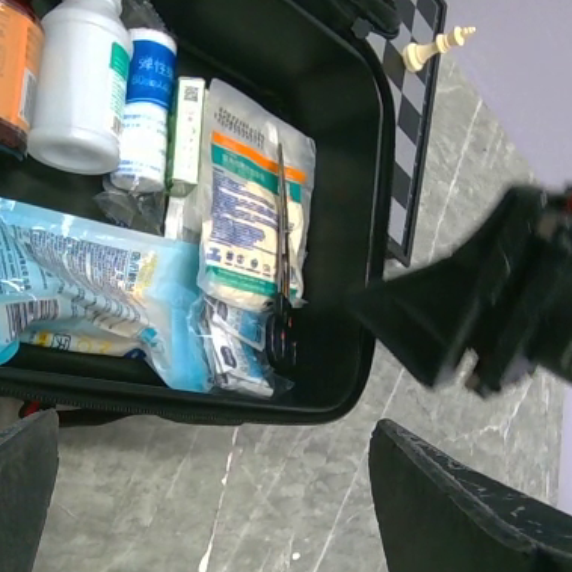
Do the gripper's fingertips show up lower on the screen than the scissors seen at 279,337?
Yep.

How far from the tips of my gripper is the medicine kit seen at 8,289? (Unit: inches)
6.1 inches.

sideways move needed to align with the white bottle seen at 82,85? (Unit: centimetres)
6.8 centimetres left.

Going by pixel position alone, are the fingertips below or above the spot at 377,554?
Above.

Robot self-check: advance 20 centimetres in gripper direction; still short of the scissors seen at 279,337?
Nope.

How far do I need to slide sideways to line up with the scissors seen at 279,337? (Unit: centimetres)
3.1 centimetres right.

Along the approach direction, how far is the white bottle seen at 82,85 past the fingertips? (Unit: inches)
7.4 inches.

